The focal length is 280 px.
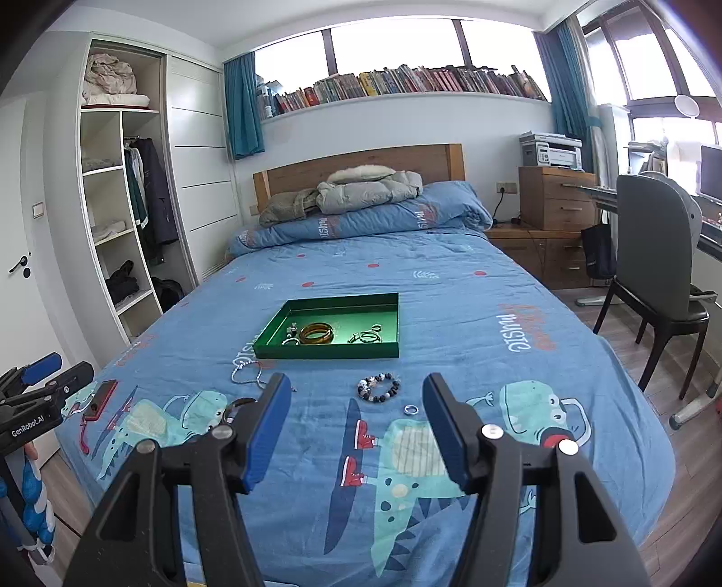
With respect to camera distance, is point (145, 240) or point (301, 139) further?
point (301, 139)

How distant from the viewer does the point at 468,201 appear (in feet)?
4.64

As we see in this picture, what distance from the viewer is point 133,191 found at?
112.2 centimetres

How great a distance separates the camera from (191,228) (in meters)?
1.55

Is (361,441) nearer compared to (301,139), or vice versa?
(361,441)

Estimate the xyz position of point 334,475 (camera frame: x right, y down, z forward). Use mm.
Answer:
(-29, 220, 306)

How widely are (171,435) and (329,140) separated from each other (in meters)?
2.03

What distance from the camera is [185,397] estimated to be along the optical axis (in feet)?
1.54

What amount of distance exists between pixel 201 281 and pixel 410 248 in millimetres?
1369

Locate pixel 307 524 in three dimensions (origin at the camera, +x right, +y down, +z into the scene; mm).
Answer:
(-59, 260, 247)

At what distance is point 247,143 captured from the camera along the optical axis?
177.2cm

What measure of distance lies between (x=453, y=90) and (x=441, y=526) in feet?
7.53

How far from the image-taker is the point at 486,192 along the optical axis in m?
1.79

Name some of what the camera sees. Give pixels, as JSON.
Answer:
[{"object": "ring", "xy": [411, 410]}, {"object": "beaded bracelet", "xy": [379, 389]}]

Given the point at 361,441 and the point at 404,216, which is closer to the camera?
the point at 361,441

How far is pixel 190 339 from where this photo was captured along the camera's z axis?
2.257 feet

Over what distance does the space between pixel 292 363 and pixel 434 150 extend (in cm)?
178.6

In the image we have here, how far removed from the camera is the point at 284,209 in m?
1.54
